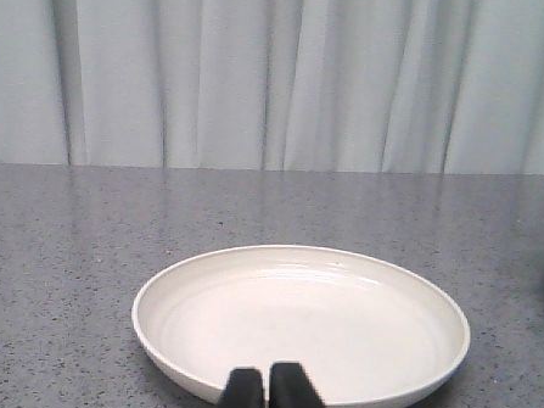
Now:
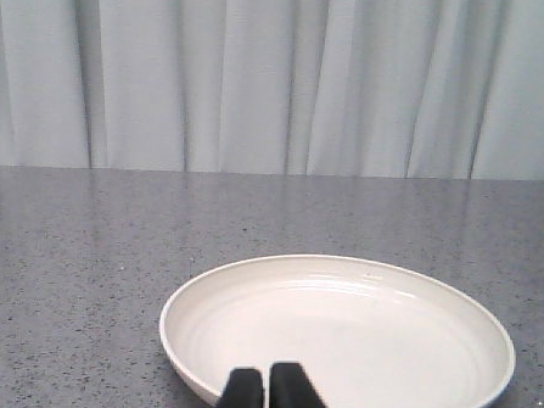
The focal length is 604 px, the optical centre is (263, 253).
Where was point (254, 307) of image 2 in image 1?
[227, 295]
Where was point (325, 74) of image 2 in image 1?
[300, 72]
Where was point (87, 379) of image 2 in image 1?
[62, 364]
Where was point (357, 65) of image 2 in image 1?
[331, 62]
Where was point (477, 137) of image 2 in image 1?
[449, 132]
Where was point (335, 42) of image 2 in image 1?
[309, 40]
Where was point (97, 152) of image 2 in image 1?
[76, 149]
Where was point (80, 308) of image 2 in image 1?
[57, 299]
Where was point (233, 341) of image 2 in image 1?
[204, 327]
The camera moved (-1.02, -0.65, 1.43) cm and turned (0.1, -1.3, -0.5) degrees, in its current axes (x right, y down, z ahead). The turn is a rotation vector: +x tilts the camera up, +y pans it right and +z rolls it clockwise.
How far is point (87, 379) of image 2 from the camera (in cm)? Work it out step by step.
Same point in image 1: (62, 364)
Lens distortion: small
Without the rotation = (62, 364) rotated by (-0.1, 1.3, 0.5) degrees = (76, 363)
Shift in y = 363 − 379 = -16 px
Pixels from centre = 363 − 253 = 110 px
Depth = (focal length × move down − pixels from centre × move ahead) / shift = (604 × (-0.65) − 110 × 1.43) / (-16) = (-392.6 − 157.3) / (-16) = -549.9 / (-16) = 34.4 cm
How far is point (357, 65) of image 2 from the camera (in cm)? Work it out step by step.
Same point in image 1: (331, 62)
Lens distortion: small
Without the rotation = (331, 62) rotated by (-0.1, 1.3, 0.5) degrees = (347, 63)
Shift in x = 347 − 357 = -10 px
Pixels from centre = 347 − 263 = 84 px
Depth = (focal length × move right − pixels from centre × move ahead) / shift = (604 × (-1.02) − 84 × 1.43) / (-10) = (-616.08 − 120.12) / (-10) = -736.2 / (-10) = 73.6 cm
